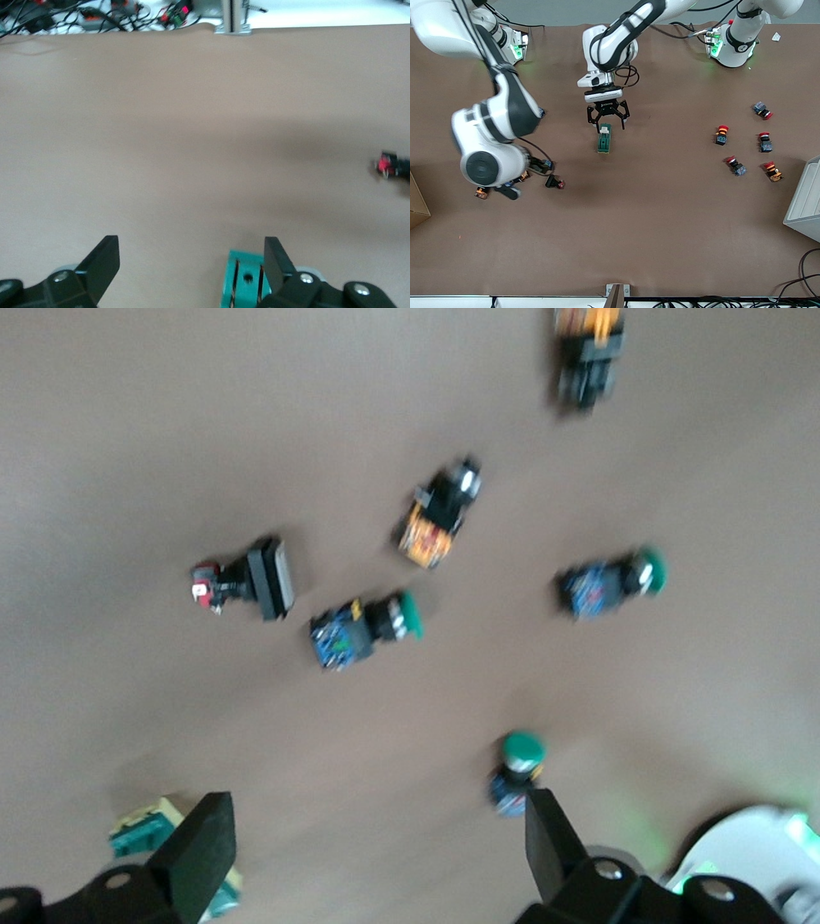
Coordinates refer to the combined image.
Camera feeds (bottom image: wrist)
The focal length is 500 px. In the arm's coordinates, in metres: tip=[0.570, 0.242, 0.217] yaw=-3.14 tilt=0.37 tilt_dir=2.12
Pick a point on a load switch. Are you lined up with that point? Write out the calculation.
Load switch: pixel (147, 834)
Going straight down, the gripper lands at: (334, 579)
Offset right in the image ≈ -0.161 m
Offset up in the image ≈ -0.188 m
Image right, in the arm's axes = (cos(yaw), sin(yaw)) = (cos(-3.14), sin(-3.14)) = (-1.000, -0.002)
Image up, in the arm's axes = (-sin(yaw), cos(yaw)) = (0.002, -1.000)
Move = offset right × image right + offset up × image up = -0.161 × (-1.000, -0.002) + (-0.188) × (0.002, -1.000) = (0.161, 0.188) m
Goal = tip + move = (0.570, 0.242) + (0.161, 0.188) = (0.731, 0.430) m
Distance to move = √(0.161² + 0.188²) = 0.248 m
Lined up (within 0.02 m)? 0.248 ≥ 0.02, so no
